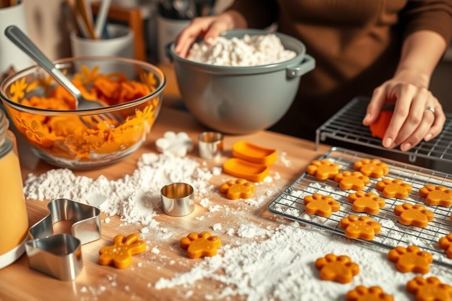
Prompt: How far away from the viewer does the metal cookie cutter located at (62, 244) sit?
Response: 86 cm.

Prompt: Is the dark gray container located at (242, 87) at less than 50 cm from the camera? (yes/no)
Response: No.

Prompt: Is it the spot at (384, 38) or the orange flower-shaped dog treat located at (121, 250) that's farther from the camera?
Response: The spot at (384, 38).

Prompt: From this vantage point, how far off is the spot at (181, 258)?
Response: 87 cm.

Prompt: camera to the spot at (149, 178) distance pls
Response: 103 cm.

